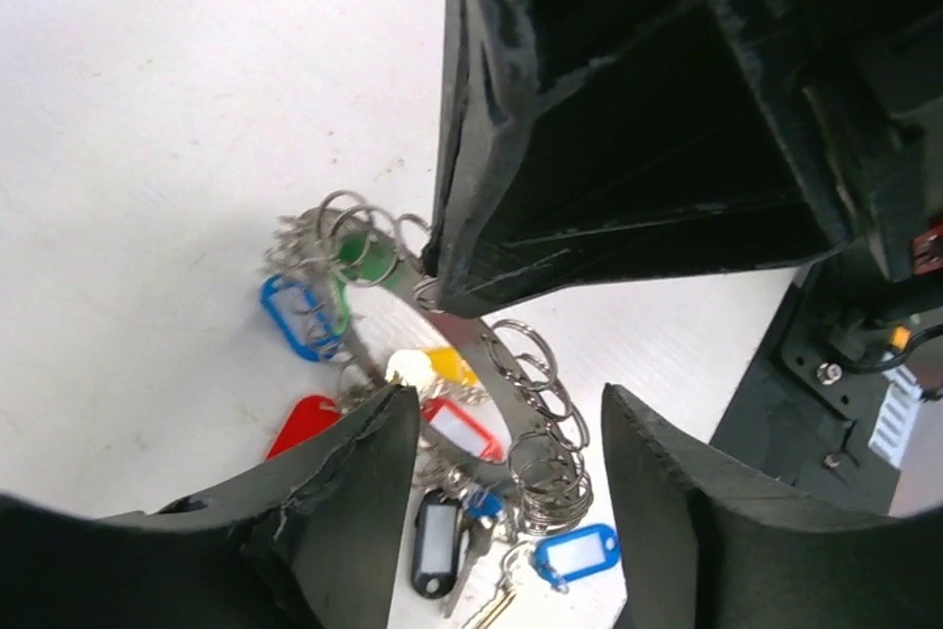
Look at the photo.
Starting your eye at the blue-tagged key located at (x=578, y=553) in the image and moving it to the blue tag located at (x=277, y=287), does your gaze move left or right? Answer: left
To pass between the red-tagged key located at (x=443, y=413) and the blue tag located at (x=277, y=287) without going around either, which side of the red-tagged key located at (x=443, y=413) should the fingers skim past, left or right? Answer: left
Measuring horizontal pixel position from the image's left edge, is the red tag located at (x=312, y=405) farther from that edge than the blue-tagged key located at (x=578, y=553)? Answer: no
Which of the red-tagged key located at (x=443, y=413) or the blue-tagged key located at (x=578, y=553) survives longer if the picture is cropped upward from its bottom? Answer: the red-tagged key
